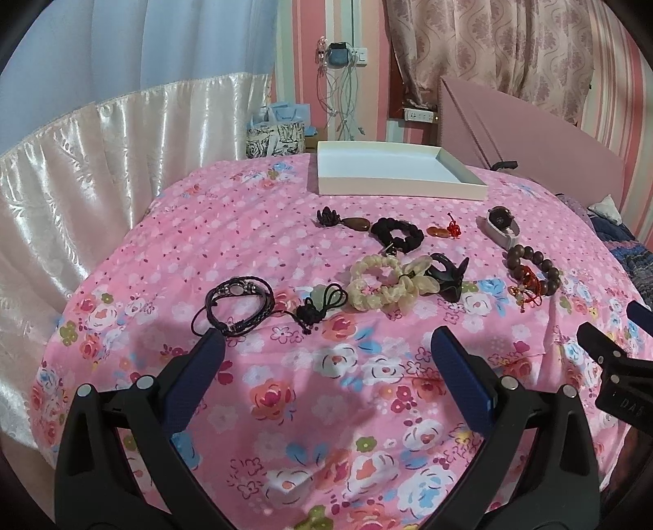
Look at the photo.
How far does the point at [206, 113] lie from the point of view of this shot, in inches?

Its depth is about 21.0 inches.

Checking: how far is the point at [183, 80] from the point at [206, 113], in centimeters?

I get 14.1 centimeters.

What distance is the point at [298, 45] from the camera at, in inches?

It's 32.9 inches away.

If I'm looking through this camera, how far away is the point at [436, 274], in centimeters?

Approximately 22.7 centimeters.

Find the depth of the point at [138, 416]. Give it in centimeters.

Its depth is about 4.5 centimeters.

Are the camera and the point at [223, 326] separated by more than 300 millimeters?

No.

